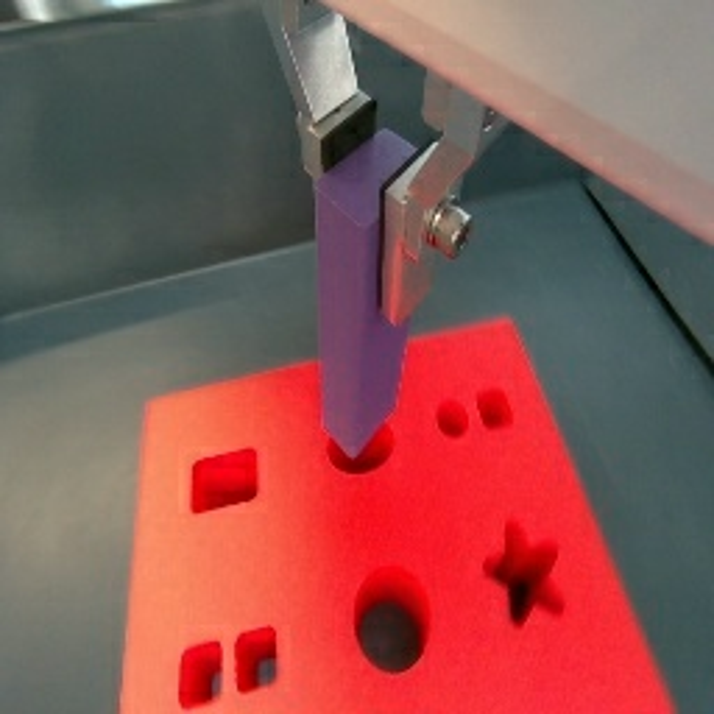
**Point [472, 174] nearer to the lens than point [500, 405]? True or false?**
False.

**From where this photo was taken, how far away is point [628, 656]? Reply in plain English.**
Looking through the camera, point [628, 656] is about 19 cm away.

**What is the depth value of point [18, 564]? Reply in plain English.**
Along the camera's viewing axis, point [18, 564] is 26 cm out.

